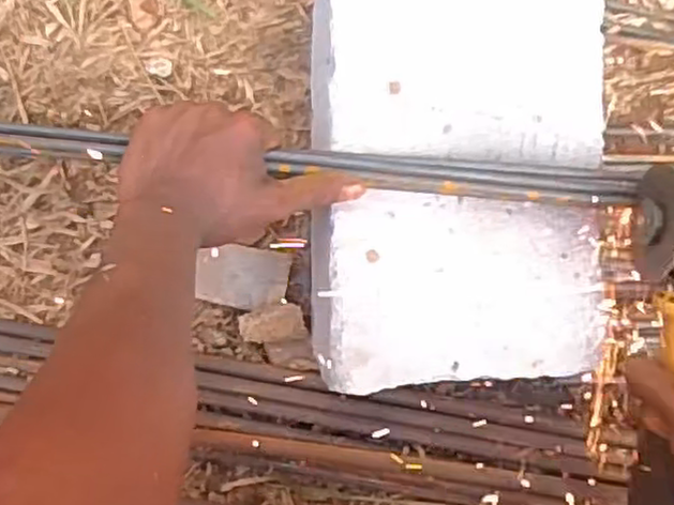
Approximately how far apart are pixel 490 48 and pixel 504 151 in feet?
0.256

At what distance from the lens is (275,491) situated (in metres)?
0.620

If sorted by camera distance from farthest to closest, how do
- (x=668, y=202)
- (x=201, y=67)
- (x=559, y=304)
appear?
(x=201, y=67) → (x=559, y=304) → (x=668, y=202)

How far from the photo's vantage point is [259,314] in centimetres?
59.4

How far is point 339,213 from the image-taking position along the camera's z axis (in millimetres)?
536

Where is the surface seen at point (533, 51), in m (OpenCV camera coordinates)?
(0.137, -0.147, 0.585)

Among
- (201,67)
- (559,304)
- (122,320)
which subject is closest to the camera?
(122,320)

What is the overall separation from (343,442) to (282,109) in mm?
281

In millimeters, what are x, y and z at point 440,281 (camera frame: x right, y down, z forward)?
(69, 22, 555)

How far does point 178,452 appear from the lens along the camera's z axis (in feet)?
0.967

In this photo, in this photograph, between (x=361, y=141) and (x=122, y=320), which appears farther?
(x=361, y=141)

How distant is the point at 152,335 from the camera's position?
0.321 m

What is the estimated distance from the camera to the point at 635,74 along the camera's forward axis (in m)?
0.707

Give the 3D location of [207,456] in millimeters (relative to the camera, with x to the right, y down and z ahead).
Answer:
(-110, 170, 606)

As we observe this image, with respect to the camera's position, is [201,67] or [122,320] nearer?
[122,320]

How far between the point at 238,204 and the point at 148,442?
238 millimetres

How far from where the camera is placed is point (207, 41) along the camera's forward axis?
0.630 metres

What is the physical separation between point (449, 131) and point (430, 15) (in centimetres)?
8.9

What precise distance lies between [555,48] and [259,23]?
0.771ft

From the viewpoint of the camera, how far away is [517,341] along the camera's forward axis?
0.563m

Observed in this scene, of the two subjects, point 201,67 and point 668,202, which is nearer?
point 668,202

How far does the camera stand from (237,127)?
49.3cm

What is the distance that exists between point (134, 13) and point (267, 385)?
1.100ft
